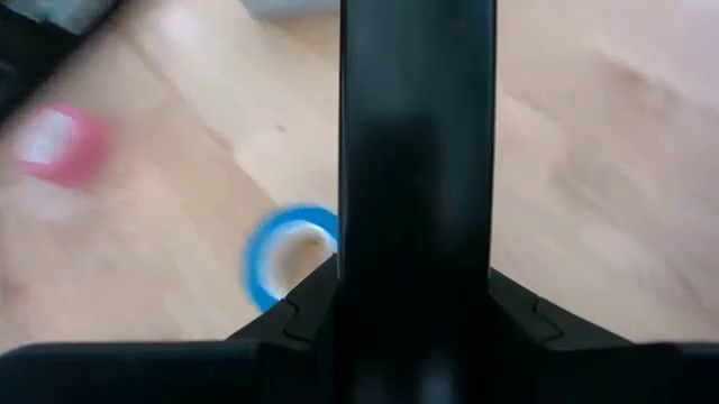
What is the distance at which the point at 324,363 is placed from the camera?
0.214 ft

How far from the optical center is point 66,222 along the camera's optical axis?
10.74 inches

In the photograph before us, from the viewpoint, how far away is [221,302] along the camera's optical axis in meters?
0.216

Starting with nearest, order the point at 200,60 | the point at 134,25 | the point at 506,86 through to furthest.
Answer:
the point at 506,86
the point at 200,60
the point at 134,25

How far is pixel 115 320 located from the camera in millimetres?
233

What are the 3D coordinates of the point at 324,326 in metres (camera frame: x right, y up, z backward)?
(-0.006, -0.021, -0.064)

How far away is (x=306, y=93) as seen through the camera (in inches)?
9.82

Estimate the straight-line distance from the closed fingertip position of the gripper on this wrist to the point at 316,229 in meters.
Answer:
0.087

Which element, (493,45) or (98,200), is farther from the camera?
(98,200)

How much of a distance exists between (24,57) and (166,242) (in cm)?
23.6

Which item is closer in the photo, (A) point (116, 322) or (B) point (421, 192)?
(B) point (421, 192)

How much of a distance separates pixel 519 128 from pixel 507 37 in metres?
0.063

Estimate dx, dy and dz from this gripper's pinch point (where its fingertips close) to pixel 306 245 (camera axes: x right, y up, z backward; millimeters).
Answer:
(-42, -5, -103)

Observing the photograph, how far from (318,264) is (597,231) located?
0.143 metres

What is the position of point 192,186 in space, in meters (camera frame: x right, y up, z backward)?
(-0.116, 0.013, -0.251)

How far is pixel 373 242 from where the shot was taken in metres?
0.070

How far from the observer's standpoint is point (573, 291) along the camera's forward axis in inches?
6.64

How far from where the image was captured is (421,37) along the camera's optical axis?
6.6 cm

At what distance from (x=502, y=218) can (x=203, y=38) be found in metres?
0.271

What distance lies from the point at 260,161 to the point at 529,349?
211 mm

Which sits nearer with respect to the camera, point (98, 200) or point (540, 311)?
point (540, 311)

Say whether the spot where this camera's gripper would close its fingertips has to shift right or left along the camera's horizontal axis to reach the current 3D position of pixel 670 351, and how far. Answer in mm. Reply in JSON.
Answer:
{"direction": "right", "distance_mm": 21}

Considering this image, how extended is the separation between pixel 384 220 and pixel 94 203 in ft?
0.944

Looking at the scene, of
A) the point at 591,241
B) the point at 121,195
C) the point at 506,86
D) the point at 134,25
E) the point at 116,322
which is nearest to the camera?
the point at 591,241

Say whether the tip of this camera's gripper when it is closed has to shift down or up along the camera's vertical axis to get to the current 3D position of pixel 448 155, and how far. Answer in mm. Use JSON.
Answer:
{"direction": "up", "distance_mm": 28}

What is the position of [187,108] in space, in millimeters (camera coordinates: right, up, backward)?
(-133, 74, -276)

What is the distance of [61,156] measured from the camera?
263mm
